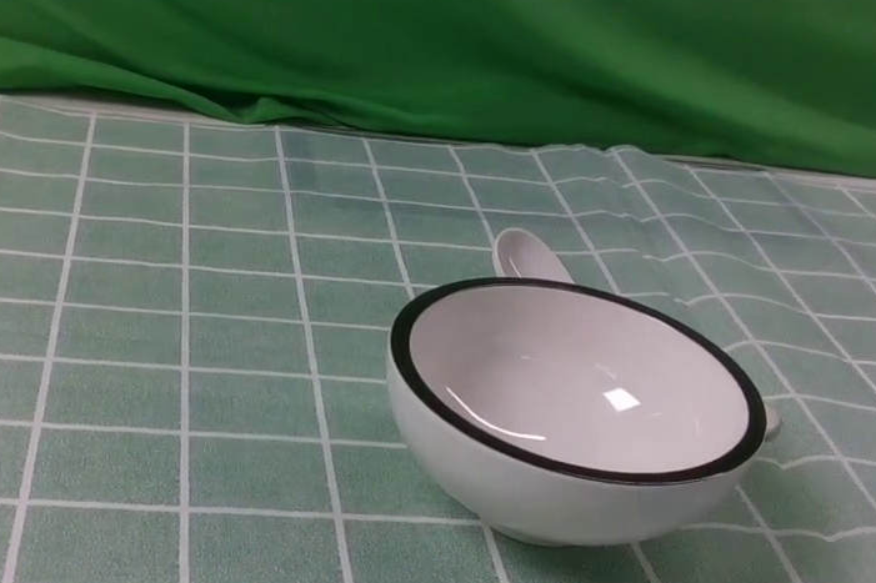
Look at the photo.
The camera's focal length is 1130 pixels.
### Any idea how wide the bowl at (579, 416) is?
~0.109 meters

